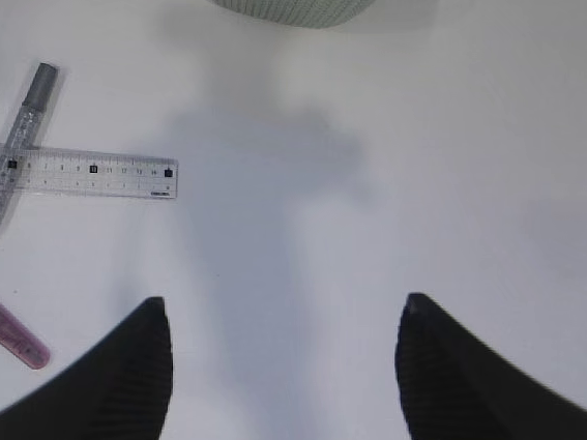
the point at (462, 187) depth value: 41.1 centimeters
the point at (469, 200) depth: 41.2 centimeters
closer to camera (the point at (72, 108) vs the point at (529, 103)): the point at (72, 108)
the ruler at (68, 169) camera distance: 35.1 centimeters
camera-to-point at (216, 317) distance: 36.9 centimeters
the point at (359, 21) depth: 40.6 centimeters
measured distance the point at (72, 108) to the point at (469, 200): 31.0 centimeters
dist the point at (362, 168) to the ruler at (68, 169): 21.5 centimeters
